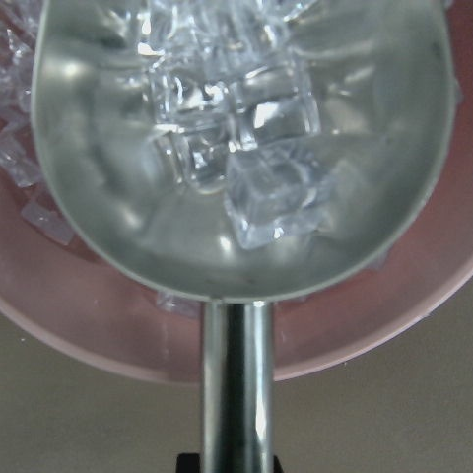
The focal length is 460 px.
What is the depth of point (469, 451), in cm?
21.1
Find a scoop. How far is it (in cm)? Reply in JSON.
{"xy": [163, 232], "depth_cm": 11.0}
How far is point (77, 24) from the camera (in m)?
0.11
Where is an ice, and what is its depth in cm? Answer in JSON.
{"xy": [279, 187], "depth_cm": 10.7}
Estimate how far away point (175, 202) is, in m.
0.11
